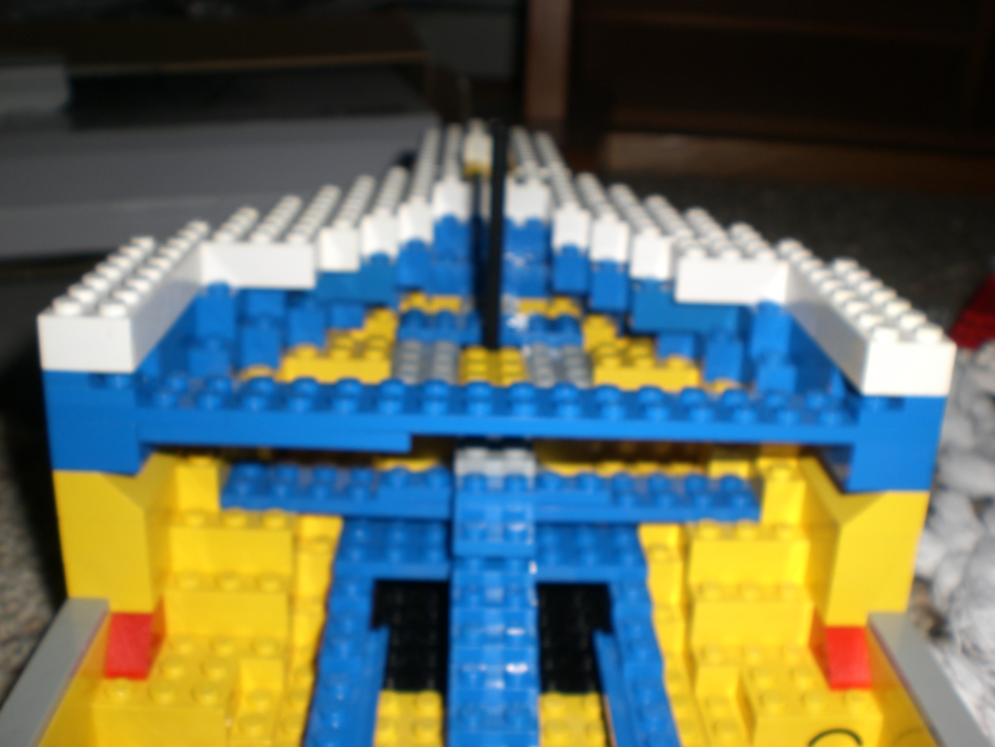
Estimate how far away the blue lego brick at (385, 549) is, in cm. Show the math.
Endpoints: (338, 548), (448, 551)
Physical span: about 2.3 cm
Span in the image = sqrt((448 - 338)^2 + (551 - 548)^2) = 110 px
Focal length: about 1090 px
Distance = focal length * physical span / span in the image = 1090 * 2.3 / 110 = 22.8 cm
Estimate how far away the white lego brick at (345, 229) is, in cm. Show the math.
Endpoints: (359, 176), (339, 272)
Physical span: about 2.5 cm
Span in the image = sqrt((359 - 339)^2 + (272 - 176)^2) = 98 px
Distance = focal length * physical span / span in the image = 1090 * 2.5 / 98 = 27.8 cm
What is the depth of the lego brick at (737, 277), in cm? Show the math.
Endpoints: (674, 279), (786, 284)
Physical span: about 2.5 cm
Span in the image = sqrt((786 - 674)^2 + (284 - 279)^2) = 112 px
Distance = focal length * physical span / span in the image = 1090 * 2.5 / 112 = 24.3 cm
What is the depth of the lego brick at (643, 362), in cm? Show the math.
Endpoints: (592, 362), (698, 366)
Physical span: about 2.6 cm
Span in the image = sqrt((698 - 592)^2 + (366 - 362)^2) = 106 px
Distance = focal length * physical span / span in the image = 1090 * 2.6 / 106 = 26.7 cm
